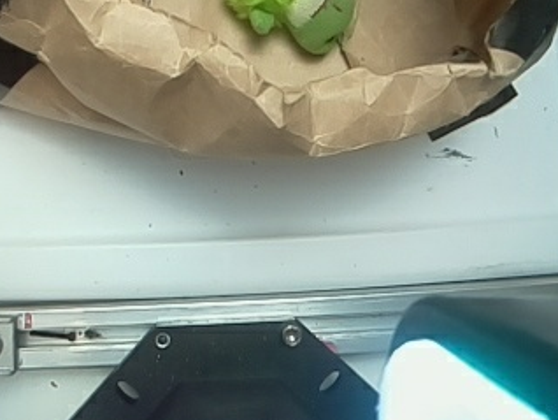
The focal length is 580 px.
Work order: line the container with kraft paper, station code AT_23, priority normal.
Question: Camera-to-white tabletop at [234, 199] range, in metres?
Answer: 0.304 meters

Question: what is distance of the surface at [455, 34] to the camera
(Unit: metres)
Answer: 0.310 meters

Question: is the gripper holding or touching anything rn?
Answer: No, nothing appears to be held or touched by the gripper in this view.

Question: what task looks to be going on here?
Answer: It's not certain, but it may be picking up or placing the green item on the crumpled brown paper.

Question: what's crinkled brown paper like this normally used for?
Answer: Wrapping, packing or lining things.

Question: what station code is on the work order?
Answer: The station code is AT_23.

